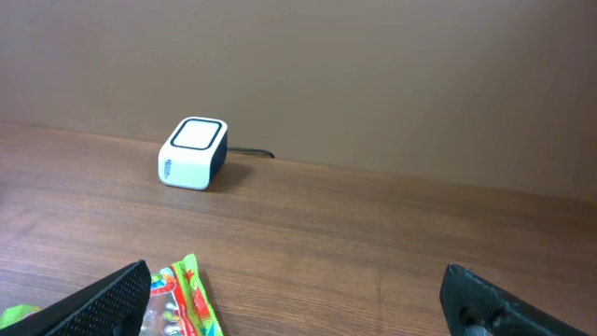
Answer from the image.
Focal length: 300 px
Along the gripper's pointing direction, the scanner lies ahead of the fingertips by 14.9 inches.
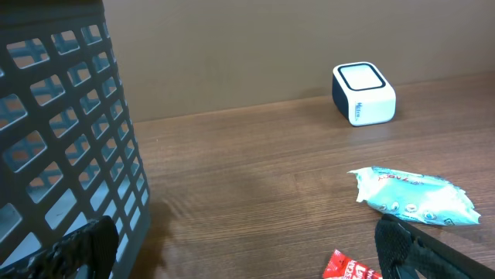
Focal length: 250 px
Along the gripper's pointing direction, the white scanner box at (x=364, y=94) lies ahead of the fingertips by 14.8 inches.
